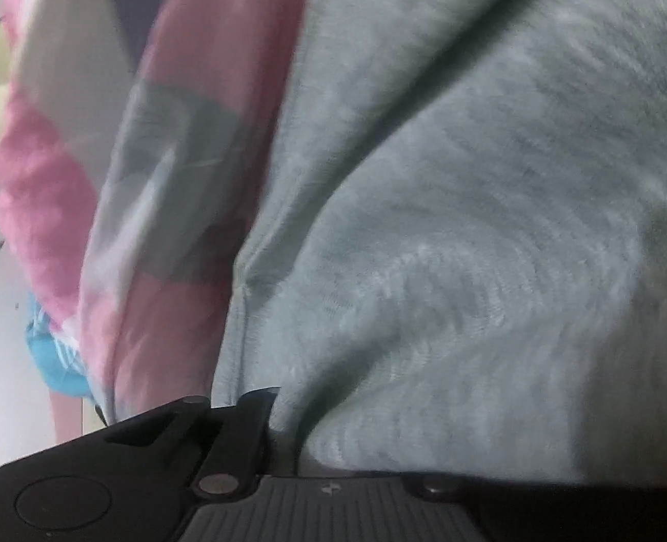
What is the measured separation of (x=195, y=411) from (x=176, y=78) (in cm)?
19.0

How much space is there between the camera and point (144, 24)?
163 mm

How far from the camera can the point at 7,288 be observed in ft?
4.27

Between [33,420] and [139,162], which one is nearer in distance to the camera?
[139,162]

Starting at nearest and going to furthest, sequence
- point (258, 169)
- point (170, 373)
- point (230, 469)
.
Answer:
point (230, 469) < point (258, 169) < point (170, 373)

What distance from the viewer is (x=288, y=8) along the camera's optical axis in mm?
200

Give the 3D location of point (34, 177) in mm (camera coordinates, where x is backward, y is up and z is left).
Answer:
(-198, 65, 205)

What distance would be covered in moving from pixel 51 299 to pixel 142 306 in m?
0.11

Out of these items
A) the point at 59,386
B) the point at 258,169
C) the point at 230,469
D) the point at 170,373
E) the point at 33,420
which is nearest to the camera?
the point at 230,469

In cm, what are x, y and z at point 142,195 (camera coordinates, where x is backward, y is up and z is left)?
(-22.3, 5.0, 12.3)

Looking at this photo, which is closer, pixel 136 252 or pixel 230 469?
pixel 230 469

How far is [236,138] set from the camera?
0.797ft

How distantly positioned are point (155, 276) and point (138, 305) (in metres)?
0.03

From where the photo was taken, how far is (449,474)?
6.0 centimetres

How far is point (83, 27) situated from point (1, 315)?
1.71 m

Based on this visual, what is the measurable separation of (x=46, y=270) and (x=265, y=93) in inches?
9.04

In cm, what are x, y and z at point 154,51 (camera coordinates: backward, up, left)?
(-17.3, 12.4, 10.0)

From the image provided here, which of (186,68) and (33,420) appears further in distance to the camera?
(33,420)

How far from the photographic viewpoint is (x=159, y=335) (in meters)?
0.32

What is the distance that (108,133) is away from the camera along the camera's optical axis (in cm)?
19.6

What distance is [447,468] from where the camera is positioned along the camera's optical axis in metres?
0.06

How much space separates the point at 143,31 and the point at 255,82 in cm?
8.1

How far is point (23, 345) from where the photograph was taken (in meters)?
1.15
